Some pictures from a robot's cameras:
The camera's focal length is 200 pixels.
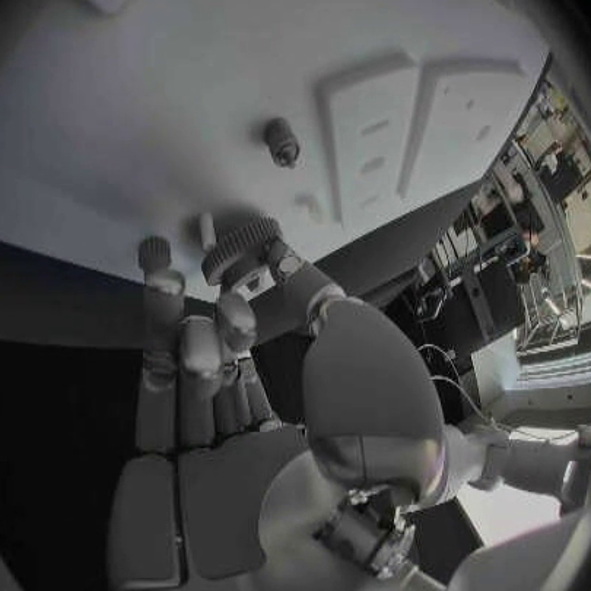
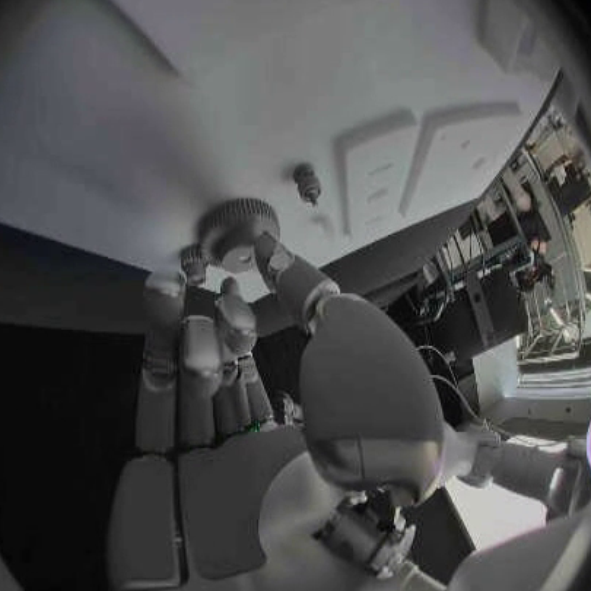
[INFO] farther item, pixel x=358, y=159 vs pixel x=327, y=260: pixel x=327, y=260
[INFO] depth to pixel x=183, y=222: 0.11 m
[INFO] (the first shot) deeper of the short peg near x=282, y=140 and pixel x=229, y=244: pixel x=229, y=244
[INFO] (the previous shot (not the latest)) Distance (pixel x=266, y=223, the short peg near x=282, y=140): 0.04 m
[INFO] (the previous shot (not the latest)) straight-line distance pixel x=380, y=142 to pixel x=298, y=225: 0.08 m
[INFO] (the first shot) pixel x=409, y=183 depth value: 0.15 m
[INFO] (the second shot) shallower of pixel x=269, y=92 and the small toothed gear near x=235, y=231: pixel x=269, y=92
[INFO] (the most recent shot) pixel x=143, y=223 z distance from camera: 0.10 m
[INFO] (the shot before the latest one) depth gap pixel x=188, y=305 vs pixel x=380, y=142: 0.09 m
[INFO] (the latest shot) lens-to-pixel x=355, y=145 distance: 0.10 m
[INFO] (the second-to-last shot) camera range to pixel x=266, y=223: 0.11 m
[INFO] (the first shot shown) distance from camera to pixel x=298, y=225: 0.16 m
